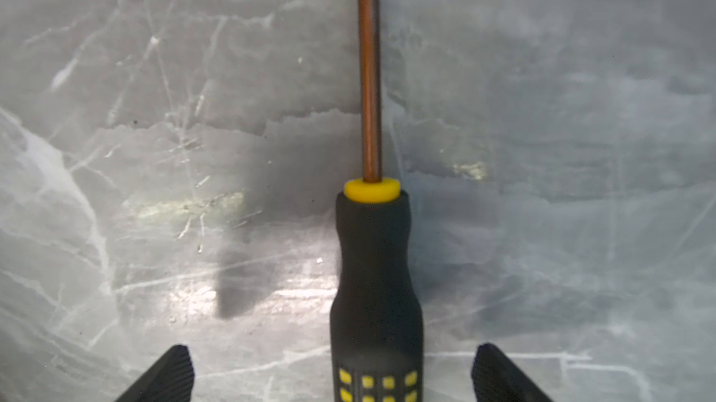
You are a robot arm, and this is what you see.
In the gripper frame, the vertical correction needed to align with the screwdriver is 0.9 inches up.
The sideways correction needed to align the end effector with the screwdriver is 0.4 inches right.
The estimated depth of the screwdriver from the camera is 3.1 inches.
